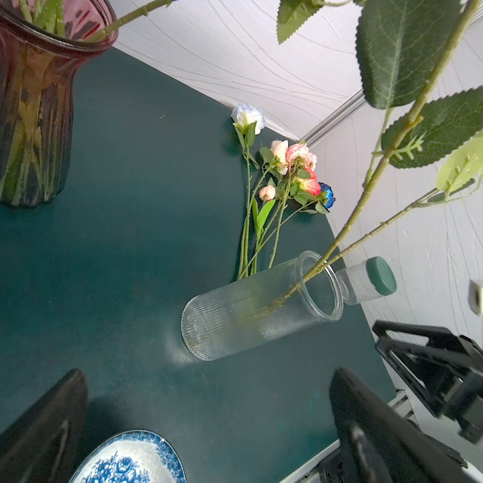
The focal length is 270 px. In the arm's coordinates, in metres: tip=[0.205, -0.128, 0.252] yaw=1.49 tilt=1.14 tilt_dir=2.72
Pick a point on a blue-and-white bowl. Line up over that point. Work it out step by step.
Blue-and-white bowl: at (135, 457)
Where the gripper would land: (61, 403)
Gap right in the picture ≈ 0.074 m
Gap up in the picture ≈ -0.041 m
Picture right, in the arm's axes = (cos(yaw), sin(yaw)) = (cos(1.49), sin(1.49)) = (0.081, 0.997)
Picture up, in the arm's axes = (-sin(yaw), cos(yaw)) = (-0.997, 0.081)
Move = gap right × picture right + gap up × picture up = 0.074 × (0.081, 0.997) + (-0.041) × (-0.997, 0.081) = (0.047, 0.070) m
New position = tip + move = (0.205, -0.128) + (0.047, 0.070) = (0.252, -0.058) m
Distance to move = √(0.047² + 0.070²) = 0.084 m
Lined up already (within 0.02 m)? 0.084 ≥ 0.02, so no
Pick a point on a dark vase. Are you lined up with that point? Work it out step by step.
Dark vase: at (15, 135)
Where the gripper would land: (61, 403)
Gap right in the picture ≈ -0.110 m
Gap up in the picture ≈ 0.192 m
Picture right, in the arm's axes = (cos(yaw), sin(yaw)) = (cos(1.49), sin(1.49)) = (0.081, 0.997)
Picture up, in the arm's axes = (-sin(yaw), cos(yaw)) = (-0.997, 0.081)
Move = gap right × picture right + gap up × picture up = -0.110 × (0.081, 0.997) + 0.192 × (-0.997, 0.081) = (-0.200, -0.094) m
New position = tip + move = (0.205, -0.128) + (-0.200, -0.094) = (0.005, -0.222) m
Distance to move = √((-0.200)² + (-0.094)²) = 0.221 m
Lined up (within 0.02 m)? 0.221 ≥ 0.02, so no
